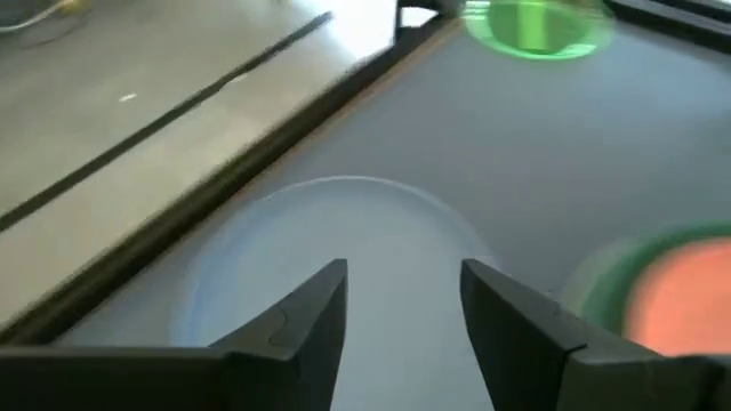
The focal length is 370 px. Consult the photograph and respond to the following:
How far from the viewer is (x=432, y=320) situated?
247mm

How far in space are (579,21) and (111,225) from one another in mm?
1234

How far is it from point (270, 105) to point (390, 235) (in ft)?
3.95

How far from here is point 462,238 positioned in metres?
0.28

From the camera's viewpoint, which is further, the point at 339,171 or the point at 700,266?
the point at 339,171

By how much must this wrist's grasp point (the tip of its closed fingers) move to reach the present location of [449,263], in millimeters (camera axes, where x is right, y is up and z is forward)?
(49, -20, 160)

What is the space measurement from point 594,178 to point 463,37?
22.4 cm

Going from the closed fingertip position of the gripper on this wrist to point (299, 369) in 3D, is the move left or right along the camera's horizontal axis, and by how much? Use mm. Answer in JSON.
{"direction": "left", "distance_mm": 21}

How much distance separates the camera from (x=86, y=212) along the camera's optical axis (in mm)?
1114

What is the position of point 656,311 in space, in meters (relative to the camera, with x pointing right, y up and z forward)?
(0.174, -0.062, 0.222)

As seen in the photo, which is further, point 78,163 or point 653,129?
point 78,163

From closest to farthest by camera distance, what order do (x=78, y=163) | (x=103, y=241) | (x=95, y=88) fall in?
(x=103, y=241)
(x=78, y=163)
(x=95, y=88)

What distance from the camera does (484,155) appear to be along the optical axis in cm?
32.5

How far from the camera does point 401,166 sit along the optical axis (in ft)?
1.05

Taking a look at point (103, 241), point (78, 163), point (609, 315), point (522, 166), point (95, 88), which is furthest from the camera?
point (95, 88)

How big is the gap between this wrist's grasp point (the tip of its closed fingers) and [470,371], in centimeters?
15.4

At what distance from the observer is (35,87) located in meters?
1.44

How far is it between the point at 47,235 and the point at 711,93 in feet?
4.84

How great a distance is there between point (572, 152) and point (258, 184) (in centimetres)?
27.6

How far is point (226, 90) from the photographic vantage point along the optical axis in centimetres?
140.6

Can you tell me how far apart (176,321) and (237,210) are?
0.306ft

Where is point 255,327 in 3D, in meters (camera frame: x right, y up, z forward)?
(-0.020, -0.021, 0.065)

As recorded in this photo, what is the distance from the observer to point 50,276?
1003 millimetres

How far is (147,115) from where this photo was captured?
133.7 centimetres

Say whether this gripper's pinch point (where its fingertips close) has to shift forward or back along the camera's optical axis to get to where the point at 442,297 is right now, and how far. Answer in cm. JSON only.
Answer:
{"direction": "forward", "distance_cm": 14.6}

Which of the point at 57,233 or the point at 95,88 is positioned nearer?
the point at 57,233

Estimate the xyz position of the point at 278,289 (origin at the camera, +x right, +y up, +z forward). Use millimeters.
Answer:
(-64, -57, 262)
